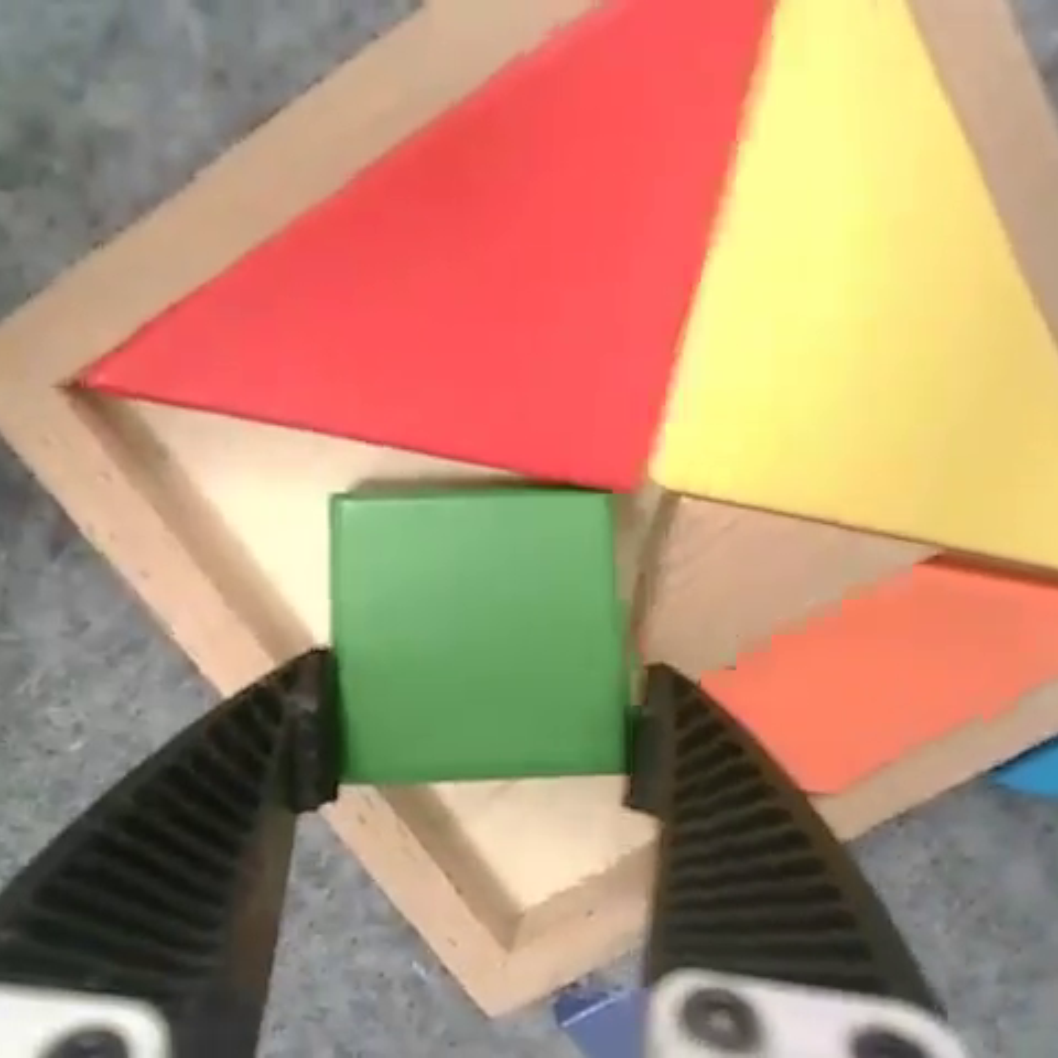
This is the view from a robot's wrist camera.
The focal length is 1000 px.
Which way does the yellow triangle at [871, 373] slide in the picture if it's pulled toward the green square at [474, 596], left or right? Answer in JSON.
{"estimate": "left"}

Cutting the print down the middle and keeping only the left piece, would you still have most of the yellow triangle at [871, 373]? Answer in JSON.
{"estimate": "no"}

